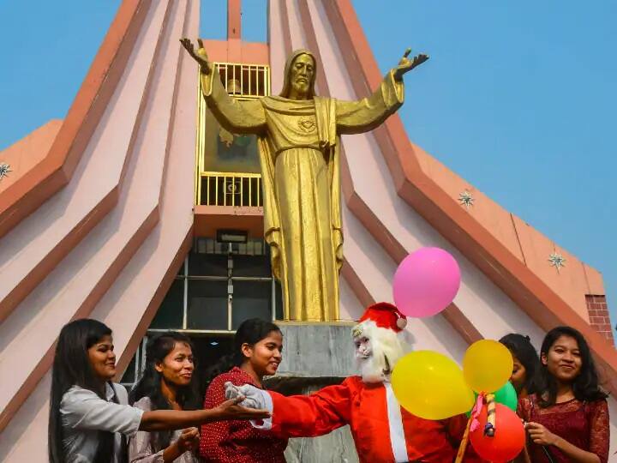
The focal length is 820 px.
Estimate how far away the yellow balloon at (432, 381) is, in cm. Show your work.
Edges: (393, 391), (472, 391)
True size ≈ 27.7 cm
Size in the image = 472 - 393 = 79 px
Depth = focal length × true size / size in the image = 820 × 27.7 / 79 = 287.5 cm
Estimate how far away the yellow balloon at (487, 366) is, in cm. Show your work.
Edges: (487, 339), (487, 393)
True size ≈ 19.0 cm
Size in the image = 393 - 339 = 54 px
Depth = focal length × true size / size in the image = 820 × 19.0 / 54 = 288.5 cm
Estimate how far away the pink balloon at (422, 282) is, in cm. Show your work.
Edges: (426, 246), (426, 317)
True size ≈ 28.1 cm
Size in the image = 317 - 246 = 71 px
Depth = focal length × true size / size in the image = 820 × 28.1 / 71 = 324.5 cm
